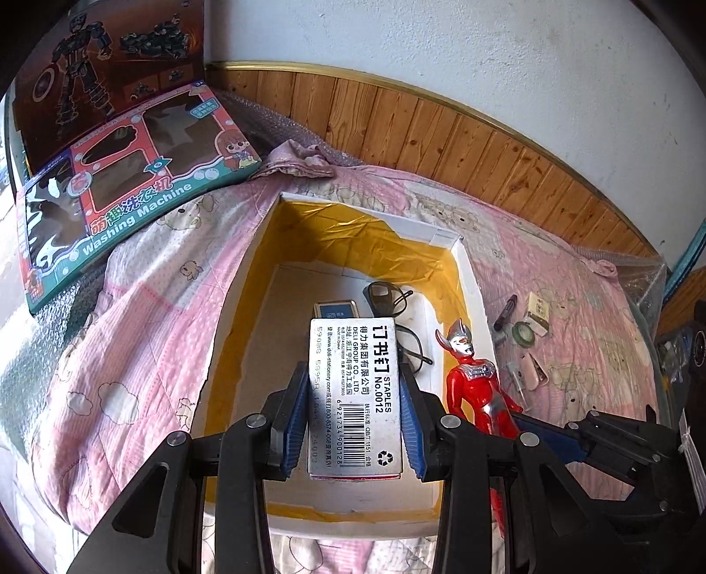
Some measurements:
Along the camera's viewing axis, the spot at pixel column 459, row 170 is 0.572 m out.
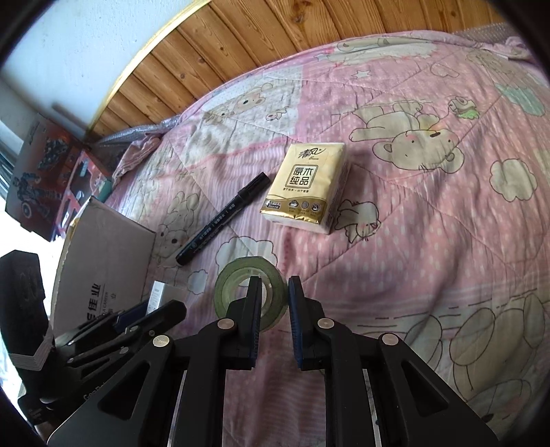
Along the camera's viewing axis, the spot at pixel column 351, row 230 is 0.148 m out.
